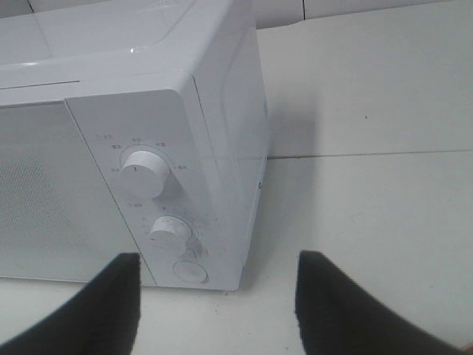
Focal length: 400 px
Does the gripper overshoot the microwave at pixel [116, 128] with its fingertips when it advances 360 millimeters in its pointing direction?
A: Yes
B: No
A
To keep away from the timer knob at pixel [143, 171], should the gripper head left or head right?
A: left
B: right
B
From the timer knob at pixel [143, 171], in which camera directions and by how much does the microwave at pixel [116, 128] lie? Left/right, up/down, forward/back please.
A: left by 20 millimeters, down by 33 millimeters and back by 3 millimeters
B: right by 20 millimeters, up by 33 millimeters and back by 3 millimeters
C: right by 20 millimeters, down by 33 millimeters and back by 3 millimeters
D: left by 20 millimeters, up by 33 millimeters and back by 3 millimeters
D
